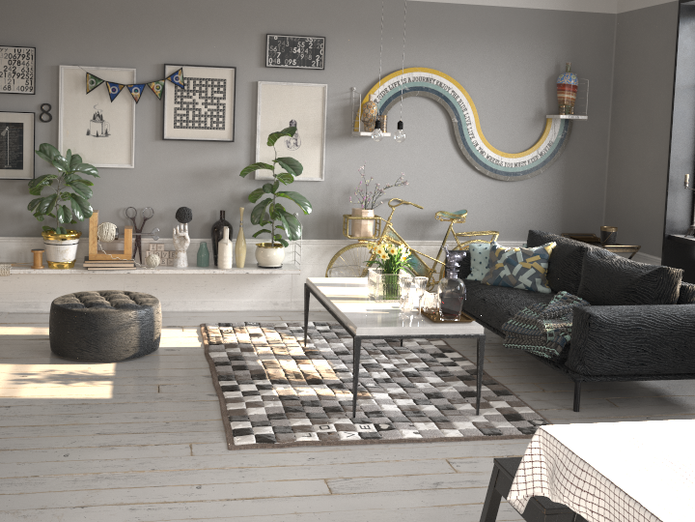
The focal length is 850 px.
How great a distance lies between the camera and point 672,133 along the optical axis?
670 centimetres

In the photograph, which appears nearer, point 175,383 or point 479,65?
point 175,383

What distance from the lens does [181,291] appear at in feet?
23.0

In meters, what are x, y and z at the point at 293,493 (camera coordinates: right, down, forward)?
(-0.23, 0.98, 3.72)

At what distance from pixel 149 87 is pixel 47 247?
4.83 feet

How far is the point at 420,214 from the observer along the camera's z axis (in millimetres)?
7372

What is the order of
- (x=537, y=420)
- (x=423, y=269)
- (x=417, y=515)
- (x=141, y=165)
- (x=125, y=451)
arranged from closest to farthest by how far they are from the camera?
1. (x=417, y=515)
2. (x=125, y=451)
3. (x=537, y=420)
4. (x=141, y=165)
5. (x=423, y=269)

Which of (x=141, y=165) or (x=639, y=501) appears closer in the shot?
(x=639, y=501)

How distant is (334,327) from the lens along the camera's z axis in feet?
21.7

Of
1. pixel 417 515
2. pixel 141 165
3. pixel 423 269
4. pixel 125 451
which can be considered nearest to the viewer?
pixel 417 515

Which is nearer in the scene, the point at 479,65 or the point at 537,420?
the point at 537,420

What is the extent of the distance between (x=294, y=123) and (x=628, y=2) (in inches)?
121

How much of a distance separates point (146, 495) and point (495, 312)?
301 cm

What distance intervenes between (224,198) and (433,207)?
1806 mm

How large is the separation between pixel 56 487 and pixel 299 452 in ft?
3.69

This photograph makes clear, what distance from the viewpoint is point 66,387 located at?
4959mm

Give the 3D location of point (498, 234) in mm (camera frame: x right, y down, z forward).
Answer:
(1282, -230, 7326)

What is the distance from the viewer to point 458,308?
15.6ft

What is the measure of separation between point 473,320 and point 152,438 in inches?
71.3

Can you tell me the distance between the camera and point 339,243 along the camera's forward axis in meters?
7.23

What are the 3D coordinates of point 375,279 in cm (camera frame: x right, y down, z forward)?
(17, 11, 516)

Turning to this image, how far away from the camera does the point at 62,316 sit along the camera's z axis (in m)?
5.43

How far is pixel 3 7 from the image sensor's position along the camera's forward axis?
6.32 m
